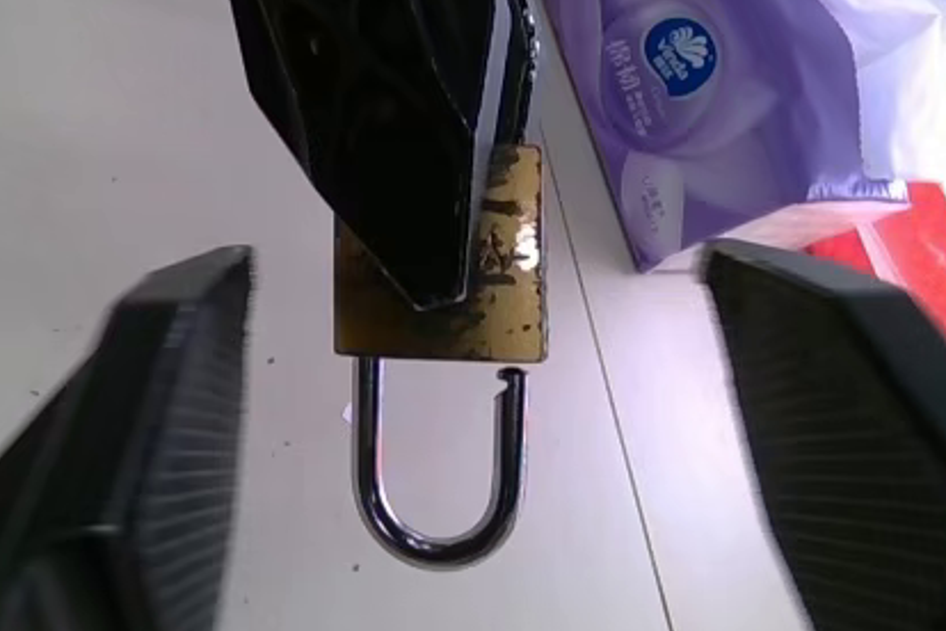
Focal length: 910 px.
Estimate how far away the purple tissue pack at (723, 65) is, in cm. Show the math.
Real size ≈ 9.0 cm
Opposite edges: (585, 116), (836, 25)
Size in the image = sqrt((836 - 585)^2 + (116 - 25)^2) = 267 px
Depth = focal length * real size / size in the image = 910 * 9.0 / 267 = 30.7 cm
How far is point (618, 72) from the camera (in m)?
0.34
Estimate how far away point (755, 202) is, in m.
0.30
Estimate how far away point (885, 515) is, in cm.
6.8
